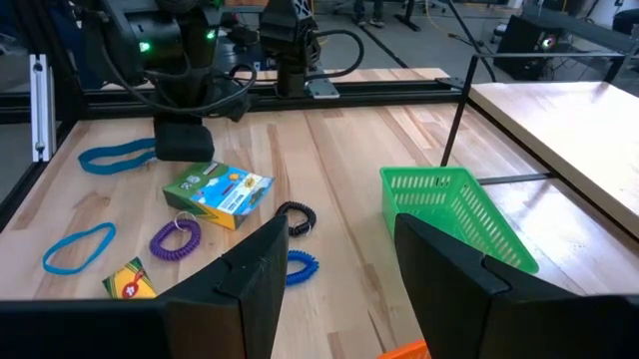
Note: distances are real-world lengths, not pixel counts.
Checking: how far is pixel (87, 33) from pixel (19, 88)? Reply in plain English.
As the crow flies, pixel (87, 33) to pixel (19, 88) is 392 millimetres.

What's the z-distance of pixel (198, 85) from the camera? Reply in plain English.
The depth of pixel (198, 85) is 365 millimetres.

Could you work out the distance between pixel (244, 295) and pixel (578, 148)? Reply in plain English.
Straight-line distance, pixel (244, 295) to pixel (578, 148): 331 millimetres.

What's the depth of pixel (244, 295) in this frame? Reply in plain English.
The depth at pixel (244, 295) is 61 millimetres.

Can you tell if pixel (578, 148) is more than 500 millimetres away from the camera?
no

